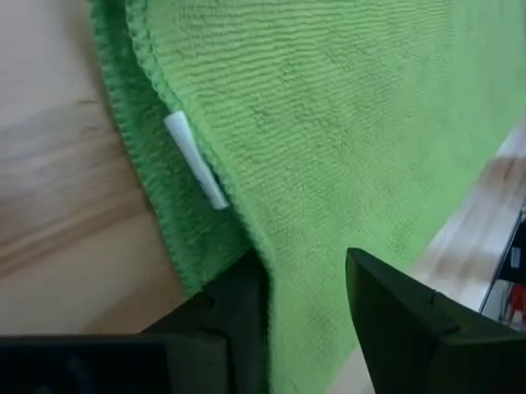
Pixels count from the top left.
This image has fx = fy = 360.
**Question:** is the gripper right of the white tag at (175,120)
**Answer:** Yes.

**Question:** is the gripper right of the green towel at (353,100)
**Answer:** No.

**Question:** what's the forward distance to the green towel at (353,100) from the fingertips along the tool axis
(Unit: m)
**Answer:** 0.040 m.

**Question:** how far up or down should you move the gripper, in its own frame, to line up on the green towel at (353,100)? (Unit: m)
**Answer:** Up by 0.046 m.

